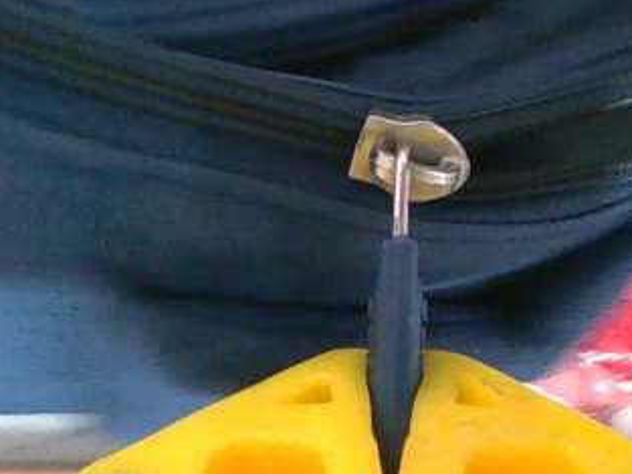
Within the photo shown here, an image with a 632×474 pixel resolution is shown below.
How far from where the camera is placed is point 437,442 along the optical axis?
2.85 inches

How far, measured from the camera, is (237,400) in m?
0.08

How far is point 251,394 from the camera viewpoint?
8.2 cm

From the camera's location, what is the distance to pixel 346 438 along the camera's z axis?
73 mm

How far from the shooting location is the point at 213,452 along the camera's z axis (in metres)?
0.07

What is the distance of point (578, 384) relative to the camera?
22.7cm

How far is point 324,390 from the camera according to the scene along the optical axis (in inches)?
3.30

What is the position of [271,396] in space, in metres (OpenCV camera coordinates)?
(-0.004, 0.016, 0.082)

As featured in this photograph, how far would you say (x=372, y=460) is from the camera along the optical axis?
7.0 centimetres

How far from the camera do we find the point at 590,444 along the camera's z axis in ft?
0.23
